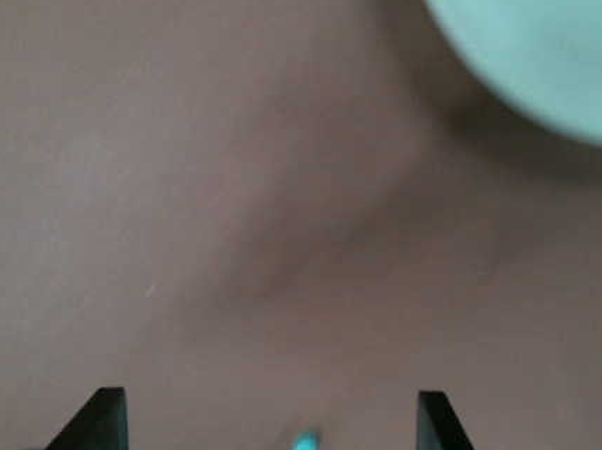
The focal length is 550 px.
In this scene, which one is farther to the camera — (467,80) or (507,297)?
(507,297)

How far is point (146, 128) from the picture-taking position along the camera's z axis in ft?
0.73

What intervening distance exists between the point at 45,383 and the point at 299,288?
0.394 ft

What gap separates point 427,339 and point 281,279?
0.235ft

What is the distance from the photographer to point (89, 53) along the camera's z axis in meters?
0.22

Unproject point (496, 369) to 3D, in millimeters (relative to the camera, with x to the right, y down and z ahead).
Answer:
(90, 66, 249)

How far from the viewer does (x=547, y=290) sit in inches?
9.54

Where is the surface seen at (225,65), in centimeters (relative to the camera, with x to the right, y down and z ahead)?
(-3.1, -6.5, 21.9)

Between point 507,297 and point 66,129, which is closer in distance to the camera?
point 66,129

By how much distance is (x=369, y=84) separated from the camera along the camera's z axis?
0.22m

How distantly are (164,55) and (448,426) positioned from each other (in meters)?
0.17

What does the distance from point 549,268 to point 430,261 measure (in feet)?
0.18

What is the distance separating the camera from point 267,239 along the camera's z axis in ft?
0.77

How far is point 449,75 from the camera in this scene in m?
0.22

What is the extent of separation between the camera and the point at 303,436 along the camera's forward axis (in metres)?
0.25

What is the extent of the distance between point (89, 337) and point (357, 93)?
0.511 feet

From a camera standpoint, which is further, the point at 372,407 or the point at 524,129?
the point at 372,407

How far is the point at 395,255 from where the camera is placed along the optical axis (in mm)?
237

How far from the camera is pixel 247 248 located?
0.23 m

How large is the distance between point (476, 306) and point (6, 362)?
0.21m

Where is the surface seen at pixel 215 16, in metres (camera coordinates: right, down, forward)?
(-0.034, -0.084, 0.215)
